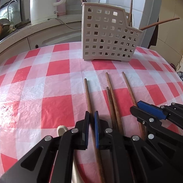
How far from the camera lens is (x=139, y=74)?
206mm

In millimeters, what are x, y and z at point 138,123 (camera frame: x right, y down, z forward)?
(81, 54, 126)

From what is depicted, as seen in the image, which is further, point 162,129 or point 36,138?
point 36,138

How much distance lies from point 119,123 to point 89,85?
0.089 metres

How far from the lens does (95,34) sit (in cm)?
15.6

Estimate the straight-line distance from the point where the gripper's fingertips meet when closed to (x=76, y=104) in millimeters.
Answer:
31

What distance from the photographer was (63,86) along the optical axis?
0.160 metres

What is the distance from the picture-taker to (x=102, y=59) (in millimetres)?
224

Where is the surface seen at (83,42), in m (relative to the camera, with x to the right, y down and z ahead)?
(-0.017, -0.108, 0.171)

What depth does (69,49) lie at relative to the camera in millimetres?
249

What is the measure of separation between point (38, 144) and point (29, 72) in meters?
0.194

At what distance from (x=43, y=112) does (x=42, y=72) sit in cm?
10.5

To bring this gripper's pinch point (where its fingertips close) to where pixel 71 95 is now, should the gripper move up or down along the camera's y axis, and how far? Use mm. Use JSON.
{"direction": "up", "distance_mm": 30}

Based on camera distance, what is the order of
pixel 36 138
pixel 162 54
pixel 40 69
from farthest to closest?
1. pixel 162 54
2. pixel 40 69
3. pixel 36 138

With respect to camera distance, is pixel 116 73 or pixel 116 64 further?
pixel 116 64

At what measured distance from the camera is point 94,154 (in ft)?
0.318

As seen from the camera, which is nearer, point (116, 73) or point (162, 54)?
point (116, 73)

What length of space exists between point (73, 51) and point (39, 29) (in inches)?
9.27

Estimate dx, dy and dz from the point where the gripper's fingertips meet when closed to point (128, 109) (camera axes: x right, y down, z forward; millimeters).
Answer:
(65, -5, 12)

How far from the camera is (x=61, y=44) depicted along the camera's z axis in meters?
0.274

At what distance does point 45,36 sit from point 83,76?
35.7 centimetres

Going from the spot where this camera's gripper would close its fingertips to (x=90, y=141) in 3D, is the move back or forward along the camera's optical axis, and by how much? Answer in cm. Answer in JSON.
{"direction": "back", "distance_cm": 2.2}

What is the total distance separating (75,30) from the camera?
0.431 metres

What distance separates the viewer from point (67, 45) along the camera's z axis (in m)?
0.268

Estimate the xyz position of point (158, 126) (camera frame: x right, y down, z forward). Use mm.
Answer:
(81, 42, 74)

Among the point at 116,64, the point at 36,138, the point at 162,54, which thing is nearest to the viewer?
the point at 36,138

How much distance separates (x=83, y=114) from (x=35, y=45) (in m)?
0.419
